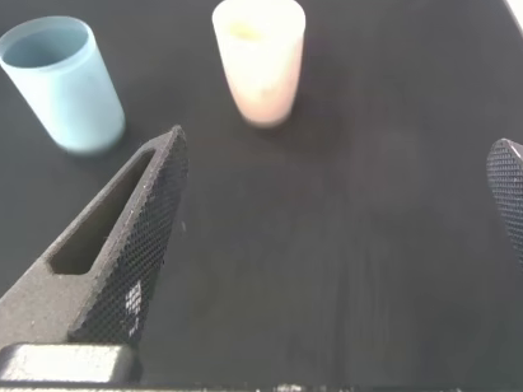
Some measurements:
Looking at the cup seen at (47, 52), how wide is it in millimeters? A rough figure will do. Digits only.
66
